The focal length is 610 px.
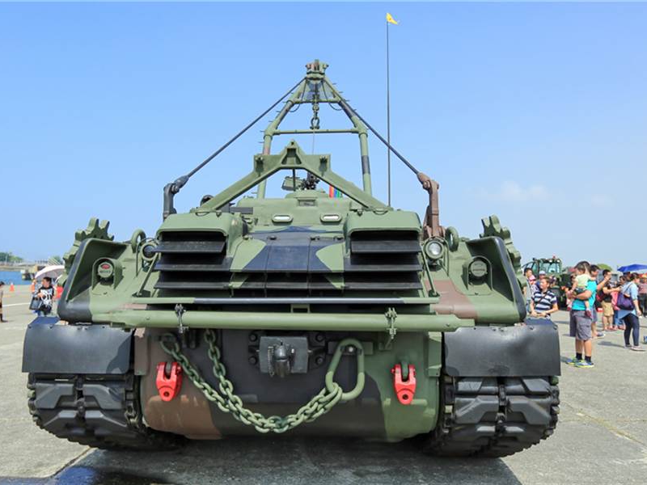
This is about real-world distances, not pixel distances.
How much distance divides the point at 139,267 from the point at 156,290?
684 millimetres

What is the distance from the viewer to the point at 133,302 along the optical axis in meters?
4.15

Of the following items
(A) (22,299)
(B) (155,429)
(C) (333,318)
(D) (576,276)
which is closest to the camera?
(C) (333,318)

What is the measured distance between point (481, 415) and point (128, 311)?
2.39m

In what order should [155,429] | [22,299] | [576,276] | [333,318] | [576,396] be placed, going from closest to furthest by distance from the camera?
[333,318] < [155,429] < [576,396] < [576,276] < [22,299]

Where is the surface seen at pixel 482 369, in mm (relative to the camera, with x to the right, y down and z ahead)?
(1045, 838, 4028)

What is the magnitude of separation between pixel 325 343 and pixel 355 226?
2.60ft

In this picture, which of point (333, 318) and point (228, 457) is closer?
point (333, 318)

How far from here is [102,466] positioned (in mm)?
4847

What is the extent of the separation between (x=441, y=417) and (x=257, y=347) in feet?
4.55

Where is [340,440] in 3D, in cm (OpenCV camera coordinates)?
(16, 182, 559)

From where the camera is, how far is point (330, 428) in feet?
13.9

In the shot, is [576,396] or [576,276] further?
[576,276]

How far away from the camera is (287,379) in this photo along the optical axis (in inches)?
160

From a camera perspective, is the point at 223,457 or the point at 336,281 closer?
the point at 336,281

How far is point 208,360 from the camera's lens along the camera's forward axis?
4.11 m

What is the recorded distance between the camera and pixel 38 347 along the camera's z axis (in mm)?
4158

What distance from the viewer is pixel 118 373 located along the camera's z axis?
4.13 metres

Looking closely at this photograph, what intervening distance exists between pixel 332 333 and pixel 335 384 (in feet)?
1.07

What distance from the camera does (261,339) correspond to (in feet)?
12.6

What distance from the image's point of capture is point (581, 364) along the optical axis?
1019 centimetres

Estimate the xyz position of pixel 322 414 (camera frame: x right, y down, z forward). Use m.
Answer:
(-0.01, 1.12, 3.95)

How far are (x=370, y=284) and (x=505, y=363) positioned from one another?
1041 millimetres
